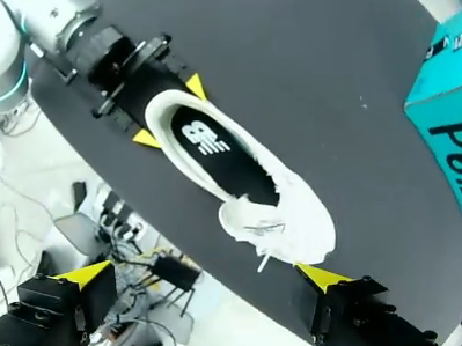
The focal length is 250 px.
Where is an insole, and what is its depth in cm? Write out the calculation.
Pixel: (200, 135)
Edge pixels: (209, 174), (239, 145)
Span in the image = sqrt((239 - 209)^2 + (174 - 145)^2) = 42 px
Real span ≈ 5.2 cm
Distance from the camera = focal length * real span / span in the image = 250 * 5.2 / 42 = 31.0 cm
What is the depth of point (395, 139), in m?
0.302
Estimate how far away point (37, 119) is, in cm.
121.9
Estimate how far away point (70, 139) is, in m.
0.369
